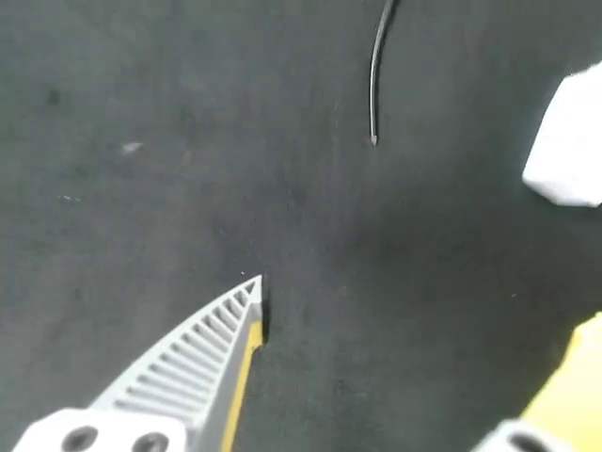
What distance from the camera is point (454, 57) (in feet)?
0.638

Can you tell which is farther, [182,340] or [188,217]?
[188,217]

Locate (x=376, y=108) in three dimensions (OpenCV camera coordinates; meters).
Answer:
(0.039, -0.050, 0.193)

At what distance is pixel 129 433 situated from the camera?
0.239 ft

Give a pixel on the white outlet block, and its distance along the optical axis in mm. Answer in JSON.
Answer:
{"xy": [570, 140], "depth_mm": 173}

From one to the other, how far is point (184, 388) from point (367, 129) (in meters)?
0.140

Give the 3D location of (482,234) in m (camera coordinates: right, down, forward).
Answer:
(0.084, 0.006, 0.189)

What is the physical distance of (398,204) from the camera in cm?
19.1

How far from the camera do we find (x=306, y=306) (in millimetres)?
189

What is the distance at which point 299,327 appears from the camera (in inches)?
7.42

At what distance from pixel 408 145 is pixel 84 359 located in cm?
17.3

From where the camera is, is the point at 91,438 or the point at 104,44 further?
the point at 104,44

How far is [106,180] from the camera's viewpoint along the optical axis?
0.193m

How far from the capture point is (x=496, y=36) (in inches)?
7.68

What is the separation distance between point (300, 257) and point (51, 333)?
11.7 centimetres

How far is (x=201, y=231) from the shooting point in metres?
0.191

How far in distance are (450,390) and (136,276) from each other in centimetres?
14.6
